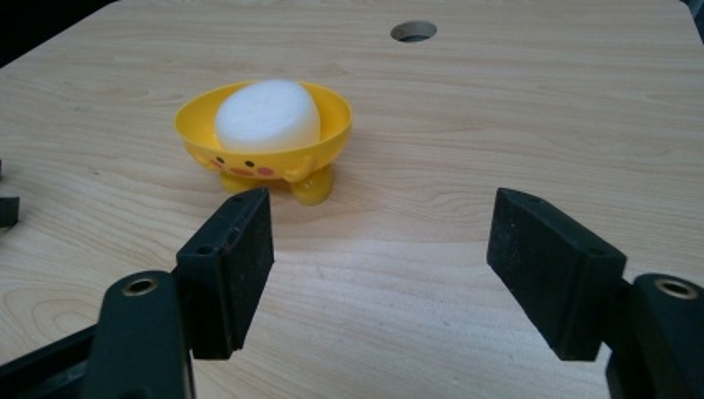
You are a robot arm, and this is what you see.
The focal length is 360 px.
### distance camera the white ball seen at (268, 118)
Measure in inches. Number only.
8.5

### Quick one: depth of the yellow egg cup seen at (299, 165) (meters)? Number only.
0.216

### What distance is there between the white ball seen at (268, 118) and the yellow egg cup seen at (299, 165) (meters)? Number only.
0.034

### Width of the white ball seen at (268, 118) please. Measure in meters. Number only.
0.063

